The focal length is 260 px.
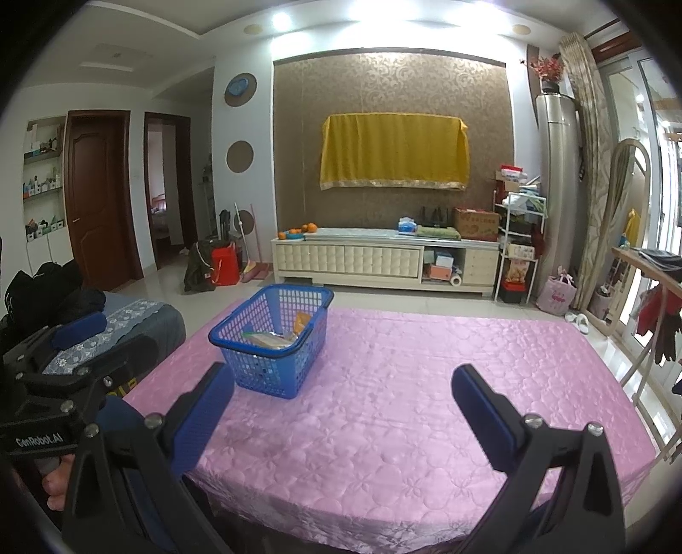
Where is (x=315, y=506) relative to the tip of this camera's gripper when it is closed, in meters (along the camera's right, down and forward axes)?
(-0.034, 0.232, 0.113)

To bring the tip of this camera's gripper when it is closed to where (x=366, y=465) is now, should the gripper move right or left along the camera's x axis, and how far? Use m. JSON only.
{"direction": "right", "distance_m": 0.034}

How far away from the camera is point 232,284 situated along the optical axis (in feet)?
6.922

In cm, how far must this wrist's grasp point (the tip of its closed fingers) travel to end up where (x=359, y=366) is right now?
39.8

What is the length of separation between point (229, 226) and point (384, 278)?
57.98 inches

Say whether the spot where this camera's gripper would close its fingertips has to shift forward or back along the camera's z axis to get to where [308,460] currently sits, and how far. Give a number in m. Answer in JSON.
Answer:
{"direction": "forward", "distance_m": 0.180}

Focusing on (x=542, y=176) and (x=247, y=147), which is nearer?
(x=542, y=176)

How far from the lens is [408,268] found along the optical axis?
1796 mm

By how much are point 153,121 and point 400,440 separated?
3.934m

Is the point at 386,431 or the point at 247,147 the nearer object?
the point at 386,431

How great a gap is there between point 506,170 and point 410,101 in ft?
3.041

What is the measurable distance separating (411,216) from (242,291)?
1.479m

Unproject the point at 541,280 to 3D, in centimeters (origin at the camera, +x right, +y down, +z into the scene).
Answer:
(149.9, -7.7, 152.4)

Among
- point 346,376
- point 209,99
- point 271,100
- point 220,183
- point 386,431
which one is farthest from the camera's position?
point 209,99

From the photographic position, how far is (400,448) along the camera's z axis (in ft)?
1.058

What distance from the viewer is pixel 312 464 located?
0.995 ft

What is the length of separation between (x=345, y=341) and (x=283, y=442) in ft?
0.965

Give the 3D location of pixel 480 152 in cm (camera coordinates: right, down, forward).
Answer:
(110.5, -110.1, 164.8)

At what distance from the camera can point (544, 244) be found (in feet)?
4.660

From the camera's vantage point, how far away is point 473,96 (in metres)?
1.470

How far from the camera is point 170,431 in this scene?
6.2cm

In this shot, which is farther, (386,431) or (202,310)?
(202,310)

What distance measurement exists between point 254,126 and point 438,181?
165.2cm

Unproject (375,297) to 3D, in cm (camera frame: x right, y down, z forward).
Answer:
(23.8, 4.7, 179.7)

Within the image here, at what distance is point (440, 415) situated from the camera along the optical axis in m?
0.374

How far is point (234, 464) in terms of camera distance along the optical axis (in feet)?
0.952

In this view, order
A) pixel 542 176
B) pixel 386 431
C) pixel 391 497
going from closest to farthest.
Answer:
pixel 391 497, pixel 386 431, pixel 542 176
